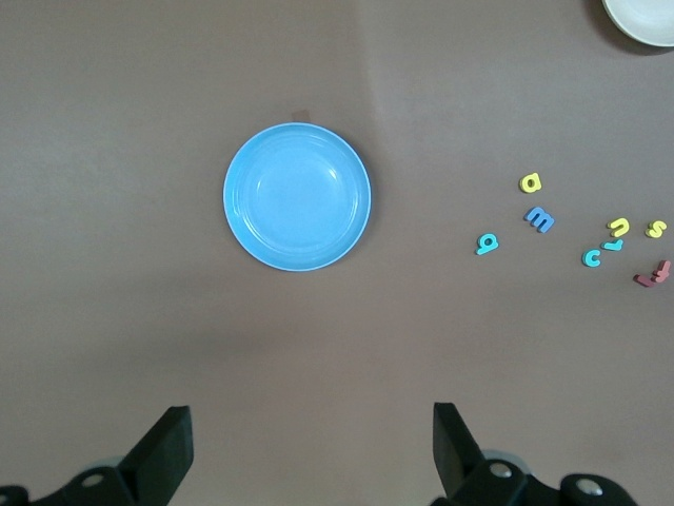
- For the next grasp on the blue plate at (297, 197), shift left or shift right?
- left
